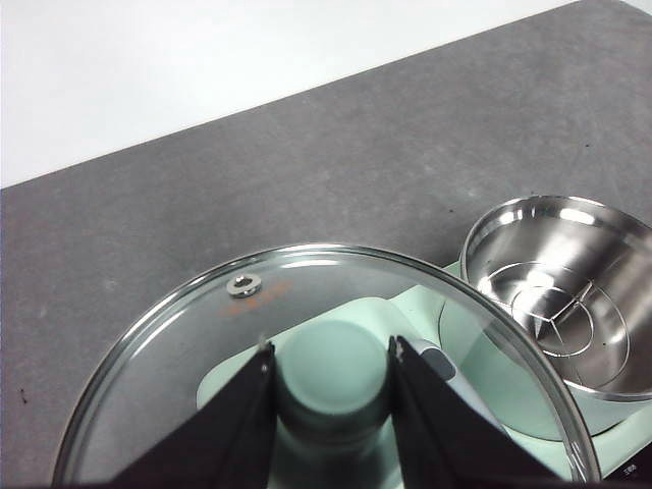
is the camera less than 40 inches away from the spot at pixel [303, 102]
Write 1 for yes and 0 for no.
1
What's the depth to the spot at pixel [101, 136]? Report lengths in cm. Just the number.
56.7
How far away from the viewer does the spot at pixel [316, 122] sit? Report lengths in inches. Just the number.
24.3
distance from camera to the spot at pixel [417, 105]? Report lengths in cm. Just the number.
64.0
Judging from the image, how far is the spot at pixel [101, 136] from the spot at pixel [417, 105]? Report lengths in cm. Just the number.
40.9
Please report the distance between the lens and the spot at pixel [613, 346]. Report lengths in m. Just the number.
0.360
